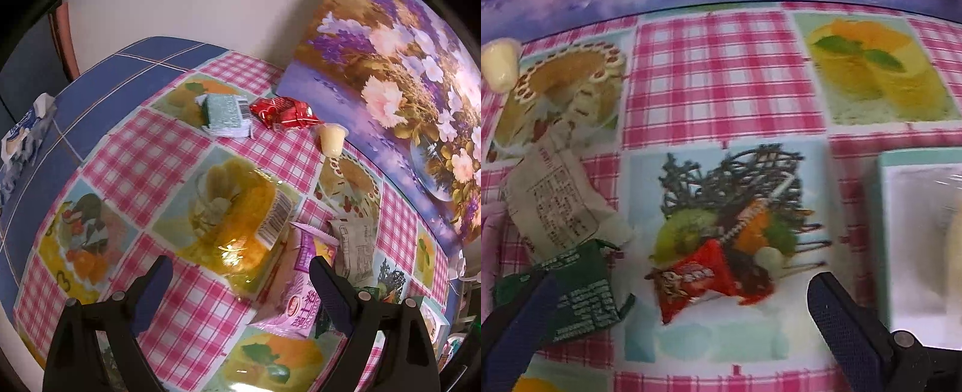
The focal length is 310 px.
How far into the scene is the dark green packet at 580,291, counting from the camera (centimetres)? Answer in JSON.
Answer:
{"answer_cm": 12.1}
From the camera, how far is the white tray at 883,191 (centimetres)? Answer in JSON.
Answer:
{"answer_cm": 12.5}
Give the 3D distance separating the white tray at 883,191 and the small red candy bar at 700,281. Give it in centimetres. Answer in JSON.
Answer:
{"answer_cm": 9.1}
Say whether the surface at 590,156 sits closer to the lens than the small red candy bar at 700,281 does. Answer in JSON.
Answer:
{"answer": false}
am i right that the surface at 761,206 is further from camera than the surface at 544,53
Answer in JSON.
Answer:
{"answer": false}
